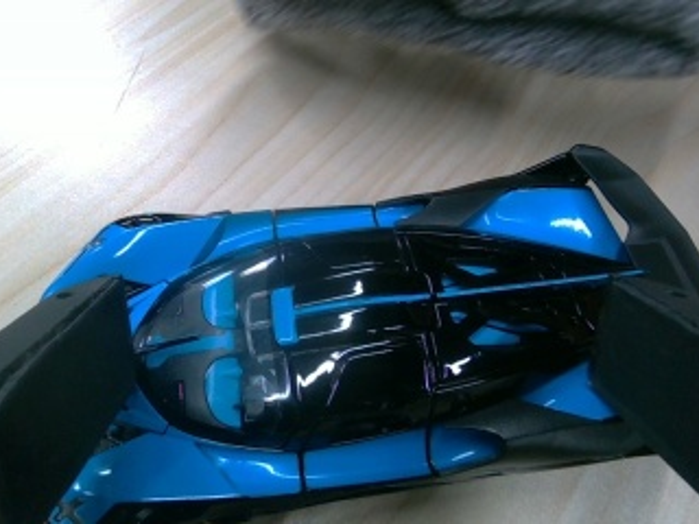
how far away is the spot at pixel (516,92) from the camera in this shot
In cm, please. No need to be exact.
Approx. 17 centimetres.
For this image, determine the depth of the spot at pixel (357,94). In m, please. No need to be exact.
Approx. 0.17 metres.
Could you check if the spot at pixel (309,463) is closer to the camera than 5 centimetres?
No.
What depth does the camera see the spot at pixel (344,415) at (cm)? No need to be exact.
Approx. 9 centimetres.
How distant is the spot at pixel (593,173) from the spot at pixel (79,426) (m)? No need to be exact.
Approx. 0.11 metres.
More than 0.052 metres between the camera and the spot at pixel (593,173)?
Yes.
